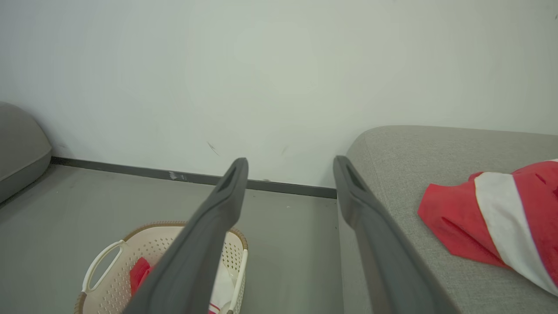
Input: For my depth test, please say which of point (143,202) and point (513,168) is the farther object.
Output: Point (143,202)
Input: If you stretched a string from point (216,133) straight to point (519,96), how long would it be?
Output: Approx. 31.2 inches
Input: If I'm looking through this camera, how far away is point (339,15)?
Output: Approx. 18.0 inches
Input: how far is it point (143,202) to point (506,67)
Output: Approx. 42.9 inches
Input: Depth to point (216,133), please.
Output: Approx. 27.7 inches
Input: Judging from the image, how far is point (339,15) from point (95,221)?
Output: Approx. 36.7 inches
